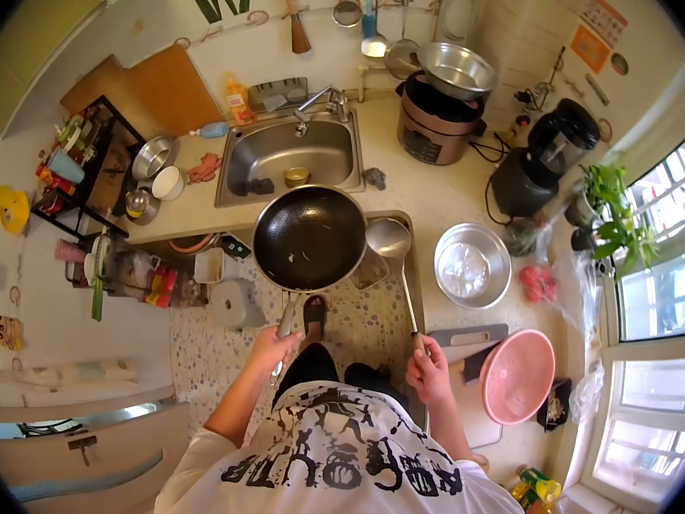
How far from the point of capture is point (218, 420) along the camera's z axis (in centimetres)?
38.1

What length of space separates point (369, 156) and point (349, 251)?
1.350 ft

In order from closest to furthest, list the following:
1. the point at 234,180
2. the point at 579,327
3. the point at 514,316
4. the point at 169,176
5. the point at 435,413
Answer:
the point at 435,413 < the point at 579,327 < the point at 514,316 < the point at 169,176 < the point at 234,180

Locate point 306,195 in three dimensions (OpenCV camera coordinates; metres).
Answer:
(-0.099, -0.171, 0.720)

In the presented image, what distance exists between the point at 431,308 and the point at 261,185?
0.838 m

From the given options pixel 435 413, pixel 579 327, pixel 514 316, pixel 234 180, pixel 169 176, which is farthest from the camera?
pixel 234 180

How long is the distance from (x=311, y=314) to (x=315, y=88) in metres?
1.188

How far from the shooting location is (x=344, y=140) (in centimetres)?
112.9

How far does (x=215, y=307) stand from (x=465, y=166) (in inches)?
59.78

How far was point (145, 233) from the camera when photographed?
0.974 meters

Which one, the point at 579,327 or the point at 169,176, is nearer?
the point at 579,327

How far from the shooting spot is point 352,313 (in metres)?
1.539

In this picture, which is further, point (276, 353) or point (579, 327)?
point (579, 327)

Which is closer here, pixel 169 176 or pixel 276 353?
pixel 276 353

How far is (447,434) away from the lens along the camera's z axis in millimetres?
399

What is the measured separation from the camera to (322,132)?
3.686 feet

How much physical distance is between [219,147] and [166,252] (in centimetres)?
81.6

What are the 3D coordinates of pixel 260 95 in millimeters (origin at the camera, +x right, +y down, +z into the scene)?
(-342, -674, 919)

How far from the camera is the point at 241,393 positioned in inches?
16.31

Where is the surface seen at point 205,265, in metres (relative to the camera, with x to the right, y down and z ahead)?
(-0.844, 0.058, 1.477)

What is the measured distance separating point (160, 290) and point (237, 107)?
3.624 feet

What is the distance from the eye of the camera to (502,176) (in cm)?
77.1

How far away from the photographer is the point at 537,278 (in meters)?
0.691
